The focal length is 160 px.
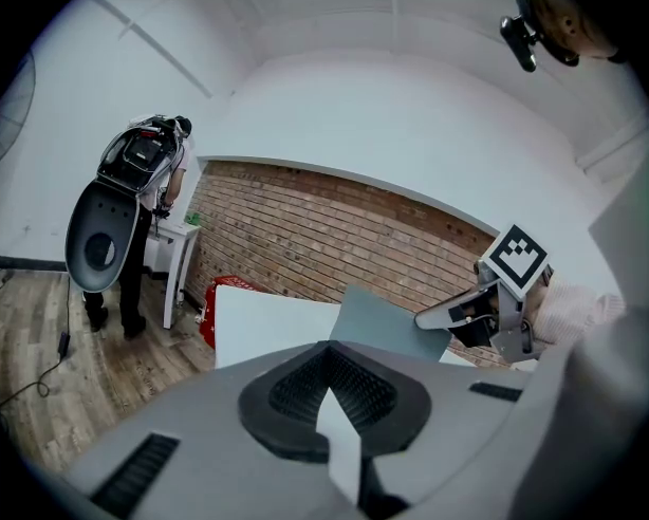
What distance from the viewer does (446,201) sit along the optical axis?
2.315 ft

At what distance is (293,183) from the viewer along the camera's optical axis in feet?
3.566

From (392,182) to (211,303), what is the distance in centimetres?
138.6

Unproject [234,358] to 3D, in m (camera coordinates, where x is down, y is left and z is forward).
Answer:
(0.150, 0.136, 0.200)

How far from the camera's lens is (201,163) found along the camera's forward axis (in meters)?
1.360

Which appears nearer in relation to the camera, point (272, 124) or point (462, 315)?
point (462, 315)

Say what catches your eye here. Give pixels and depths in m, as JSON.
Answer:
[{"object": "raised cover", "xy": [381, 326], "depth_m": 0.217}]

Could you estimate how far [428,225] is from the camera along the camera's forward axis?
84.8 cm

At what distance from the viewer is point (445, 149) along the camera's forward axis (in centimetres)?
70.7

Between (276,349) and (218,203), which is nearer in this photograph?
(276,349)

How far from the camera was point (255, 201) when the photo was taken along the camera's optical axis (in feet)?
3.808

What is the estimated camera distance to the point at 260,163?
111.7 cm

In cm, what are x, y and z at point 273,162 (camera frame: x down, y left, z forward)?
(-72.7, 38.0, 104.4)

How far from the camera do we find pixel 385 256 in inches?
35.49

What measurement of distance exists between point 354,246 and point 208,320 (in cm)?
114.2

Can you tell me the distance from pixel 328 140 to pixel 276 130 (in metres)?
0.467

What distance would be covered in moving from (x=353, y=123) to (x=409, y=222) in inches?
29.67

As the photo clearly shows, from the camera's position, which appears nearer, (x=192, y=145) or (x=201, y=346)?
(x=201, y=346)
